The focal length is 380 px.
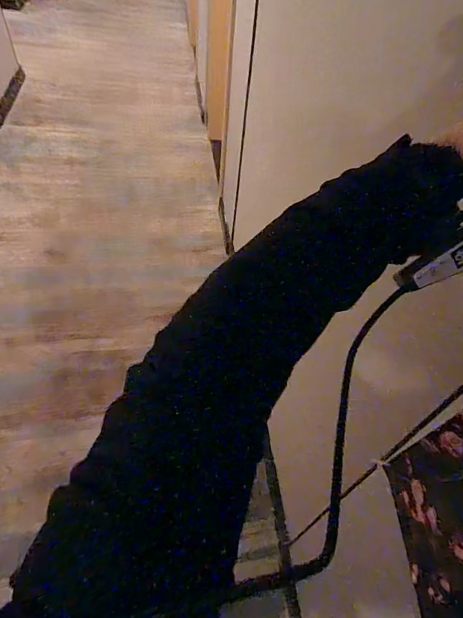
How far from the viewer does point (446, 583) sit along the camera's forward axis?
1.431 ft

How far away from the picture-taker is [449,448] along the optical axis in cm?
41.9

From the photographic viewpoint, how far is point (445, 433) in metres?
0.424

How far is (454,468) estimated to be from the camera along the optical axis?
41.7 centimetres

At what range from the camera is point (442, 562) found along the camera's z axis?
443mm

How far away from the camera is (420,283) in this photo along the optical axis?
236 mm

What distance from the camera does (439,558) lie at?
1.471 feet
